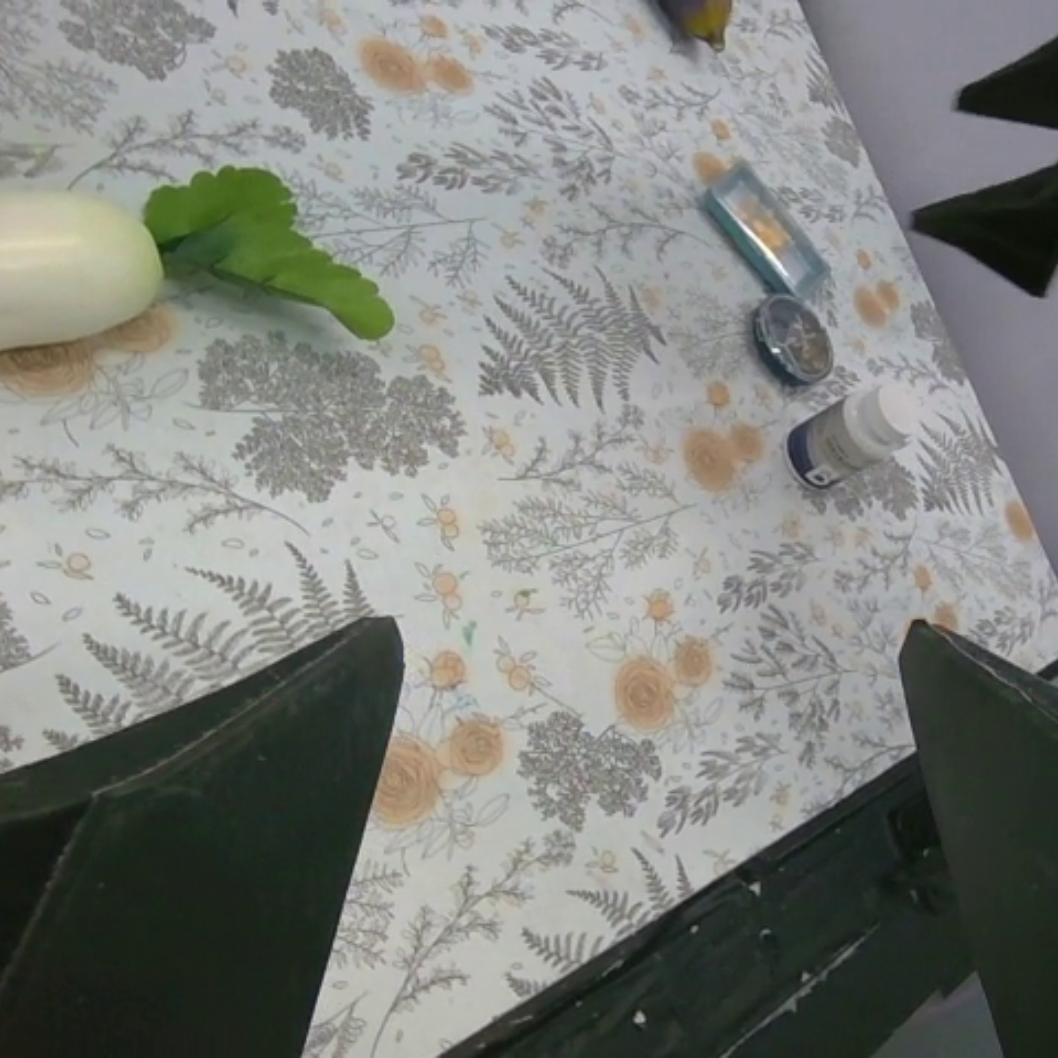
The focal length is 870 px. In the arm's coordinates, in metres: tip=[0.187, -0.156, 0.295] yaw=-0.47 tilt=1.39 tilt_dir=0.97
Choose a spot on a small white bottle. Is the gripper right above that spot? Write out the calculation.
Small white bottle: pixel (869, 424)
Where the gripper would land: (246, 826)
Error right in the image ≈ 0.303 m
Error up in the image ≈ 0.267 m
Image right, in the arm's axes = (cos(yaw), sin(yaw)) = (cos(-0.47), sin(-0.47)) = (0.892, -0.453)
Image up, in the arm's axes = (-sin(yaw), cos(yaw)) = (0.453, 0.892)
Move = error right × image right + error up × image up = 0.303 × (0.892, -0.453) + 0.267 × (0.453, 0.892) = (0.391, 0.101) m
New position = tip + move = (0.187, -0.156) + (0.391, 0.101) = (0.578, -0.055) m
Length of the move = √(0.391² + 0.101²) = 0.404 m
Lined up (within 0.02 m)? 0.404 ≥ 0.02, so no
